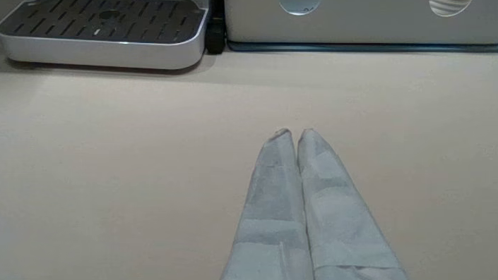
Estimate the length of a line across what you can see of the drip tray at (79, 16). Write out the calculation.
Real span ≈ 18.4 cm
Endpoints: (10, 14), (199, 22)
Span in pixels = √((199 - 10)² + (22 - 14)²) = 189 px
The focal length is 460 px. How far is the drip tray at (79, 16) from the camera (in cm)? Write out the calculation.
Depth = focal length × real span / span in pixels = 460 × 18.4 / 189 = 44.8 cm
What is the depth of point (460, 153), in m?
0.35
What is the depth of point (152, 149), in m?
0.35
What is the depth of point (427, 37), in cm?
45.2
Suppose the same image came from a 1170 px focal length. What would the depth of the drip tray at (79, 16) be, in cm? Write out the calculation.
Depth = focal length × real span / span in pixels = 1170 × 18.4 / 189 = 113.9 cm
